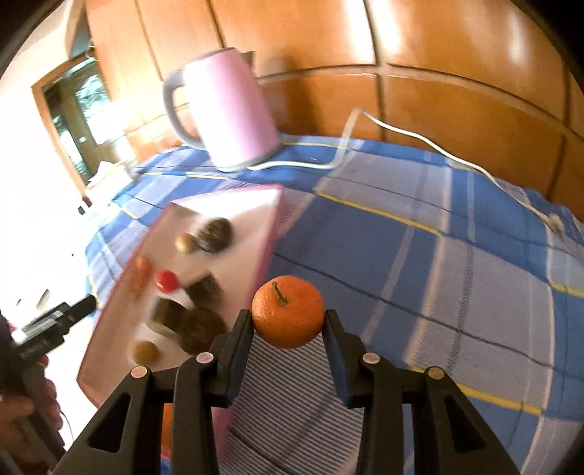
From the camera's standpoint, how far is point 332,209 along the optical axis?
0.265 metres

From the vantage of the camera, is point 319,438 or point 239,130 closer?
point 319,438

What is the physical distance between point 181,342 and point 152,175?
651 mm

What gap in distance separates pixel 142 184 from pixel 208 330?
634 millimetres

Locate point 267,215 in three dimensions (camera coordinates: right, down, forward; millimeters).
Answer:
(-24, -50, 275)

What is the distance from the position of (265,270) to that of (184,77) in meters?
0.377

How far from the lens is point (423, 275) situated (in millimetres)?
184

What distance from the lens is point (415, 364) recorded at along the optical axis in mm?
135

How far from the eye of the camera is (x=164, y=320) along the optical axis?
0.537ft

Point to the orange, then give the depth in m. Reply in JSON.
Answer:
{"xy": [287, 311], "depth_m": 0.103}

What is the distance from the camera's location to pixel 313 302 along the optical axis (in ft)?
0.354

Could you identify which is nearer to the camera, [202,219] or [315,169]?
[202,219]

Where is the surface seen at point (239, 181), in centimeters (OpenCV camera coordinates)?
(-8.1, -12.6, 36.5)

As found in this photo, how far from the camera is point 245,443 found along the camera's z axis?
11.6 centimetres

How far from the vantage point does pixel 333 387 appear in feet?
0.454

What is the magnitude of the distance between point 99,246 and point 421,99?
71.2 cm

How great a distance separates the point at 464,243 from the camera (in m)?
0.192

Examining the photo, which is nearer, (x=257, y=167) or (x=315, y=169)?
(x=315, y=169)
